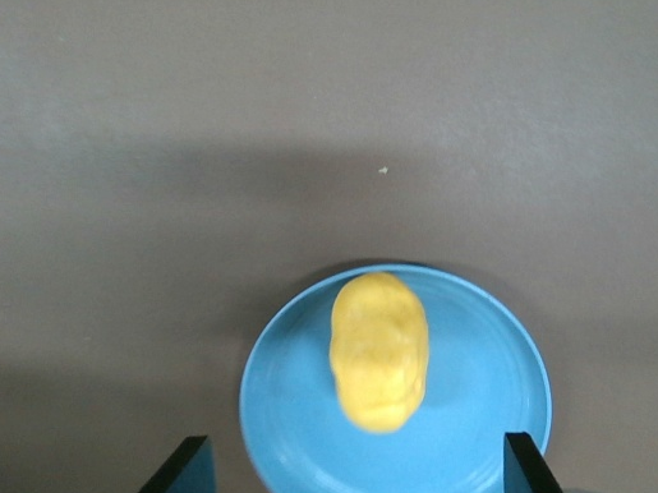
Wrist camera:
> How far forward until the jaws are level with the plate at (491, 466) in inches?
6.2 in
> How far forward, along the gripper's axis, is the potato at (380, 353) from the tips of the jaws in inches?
4.1 in
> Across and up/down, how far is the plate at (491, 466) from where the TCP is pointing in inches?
right by 3.1 in / down by 3.8 in
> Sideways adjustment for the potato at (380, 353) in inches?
right by 0.2 in
